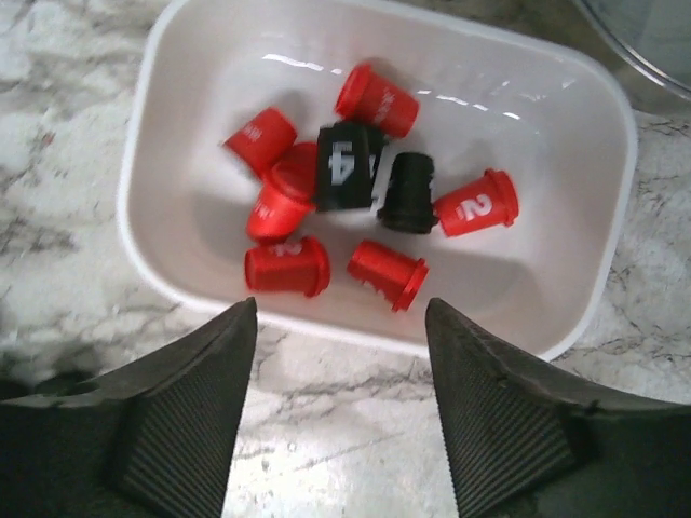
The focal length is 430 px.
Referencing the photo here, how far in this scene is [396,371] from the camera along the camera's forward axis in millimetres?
279

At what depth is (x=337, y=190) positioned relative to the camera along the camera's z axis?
0.211 m

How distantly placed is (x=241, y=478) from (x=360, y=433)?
0.277ft

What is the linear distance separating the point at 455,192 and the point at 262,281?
12.1 cm

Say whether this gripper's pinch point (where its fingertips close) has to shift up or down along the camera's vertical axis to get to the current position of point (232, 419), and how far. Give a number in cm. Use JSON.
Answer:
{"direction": "down", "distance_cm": 2.7}

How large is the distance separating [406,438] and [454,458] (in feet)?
0.599

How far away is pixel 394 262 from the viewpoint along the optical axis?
0.241m

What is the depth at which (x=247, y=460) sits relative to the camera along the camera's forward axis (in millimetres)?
279

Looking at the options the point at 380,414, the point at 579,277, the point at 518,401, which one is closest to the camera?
the point at 518,401

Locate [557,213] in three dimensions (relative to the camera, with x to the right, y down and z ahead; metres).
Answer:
(0.128, -0.029, 0.256)

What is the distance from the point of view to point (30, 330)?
26.8cm

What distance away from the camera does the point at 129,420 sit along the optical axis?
0.064 m

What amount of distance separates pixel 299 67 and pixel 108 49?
0.119m

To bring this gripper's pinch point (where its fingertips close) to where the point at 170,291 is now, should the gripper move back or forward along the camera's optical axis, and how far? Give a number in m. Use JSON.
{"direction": "forward", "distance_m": 0.056}

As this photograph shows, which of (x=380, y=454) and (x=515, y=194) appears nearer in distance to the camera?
(x=515, y=194)

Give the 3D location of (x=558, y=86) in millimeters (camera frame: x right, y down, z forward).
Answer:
(113, -93, 224)

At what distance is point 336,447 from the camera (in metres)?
0.281

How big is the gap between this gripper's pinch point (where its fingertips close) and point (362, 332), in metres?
0.065

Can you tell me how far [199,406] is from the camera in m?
0.094

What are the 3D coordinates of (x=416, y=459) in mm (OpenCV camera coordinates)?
(46, 133, 284)

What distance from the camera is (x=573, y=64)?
206 millimetres

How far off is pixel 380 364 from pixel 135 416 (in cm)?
22.4

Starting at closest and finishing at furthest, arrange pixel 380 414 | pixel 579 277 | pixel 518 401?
pixel 518 401 < pixel 579 277 < pixel 380 414

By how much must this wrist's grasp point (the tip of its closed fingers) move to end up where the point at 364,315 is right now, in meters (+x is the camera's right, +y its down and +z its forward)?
(0.016, 0.015, 0.110)

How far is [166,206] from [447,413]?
0.191 meters

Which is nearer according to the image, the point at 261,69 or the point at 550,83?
the point at 550,83
